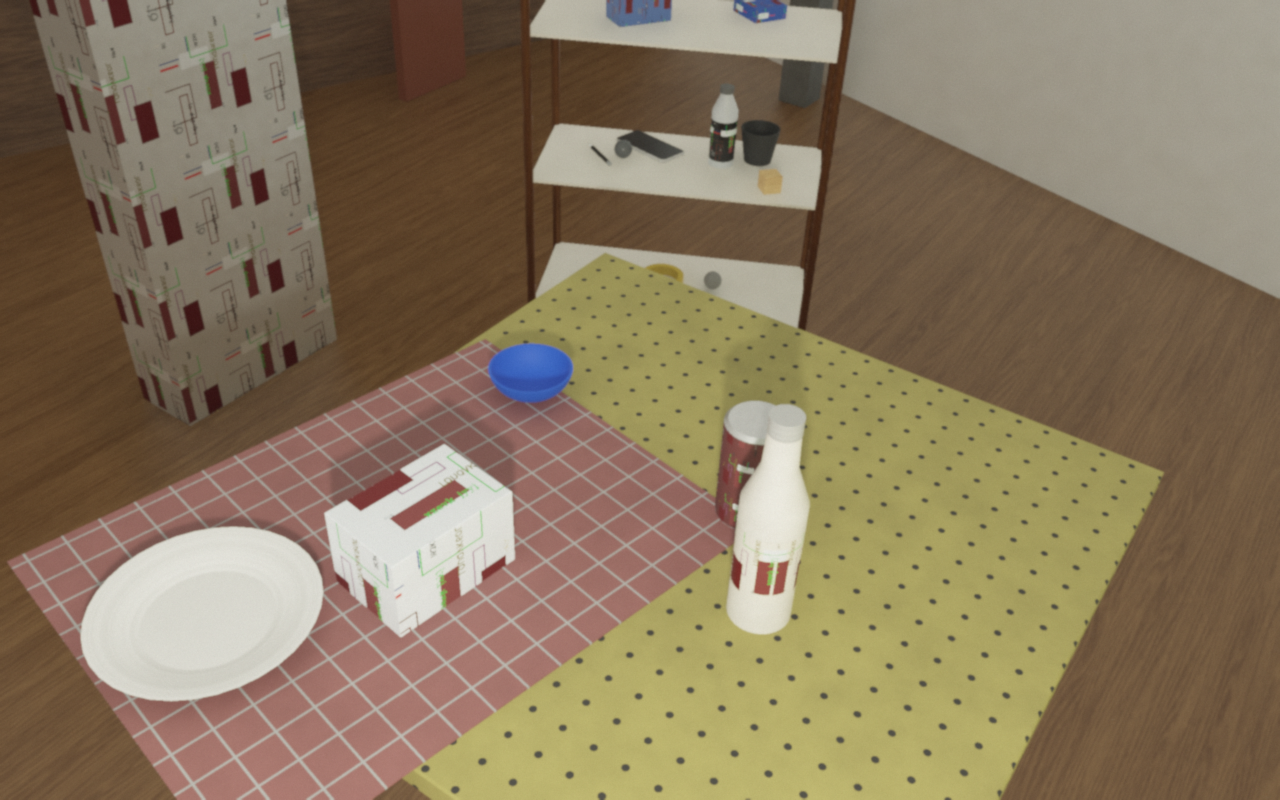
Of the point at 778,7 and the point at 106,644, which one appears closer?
the point at 106,644

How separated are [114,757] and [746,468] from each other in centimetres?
145.5

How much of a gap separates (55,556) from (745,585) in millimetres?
654

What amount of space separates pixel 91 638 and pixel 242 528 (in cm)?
16.5

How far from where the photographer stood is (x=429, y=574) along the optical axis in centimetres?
100.0

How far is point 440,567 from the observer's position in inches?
39.68

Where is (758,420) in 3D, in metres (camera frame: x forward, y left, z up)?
(1.083, -0.114, -0.020)

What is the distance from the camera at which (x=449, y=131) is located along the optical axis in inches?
159.29

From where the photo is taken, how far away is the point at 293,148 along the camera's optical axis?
261.7 cm

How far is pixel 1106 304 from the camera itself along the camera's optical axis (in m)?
3.28

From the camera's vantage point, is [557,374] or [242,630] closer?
[242,630]

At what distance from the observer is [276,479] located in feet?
3.84

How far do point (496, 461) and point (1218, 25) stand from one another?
2.92 m

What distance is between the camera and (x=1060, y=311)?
10.628 feet

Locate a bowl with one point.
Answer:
(530, 372)

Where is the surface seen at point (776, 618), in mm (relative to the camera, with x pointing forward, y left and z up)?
(1024, -124, -198)

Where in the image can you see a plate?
[201,613]

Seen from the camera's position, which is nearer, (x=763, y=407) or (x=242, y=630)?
(x=242, y=630)

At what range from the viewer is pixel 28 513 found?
7.969ft
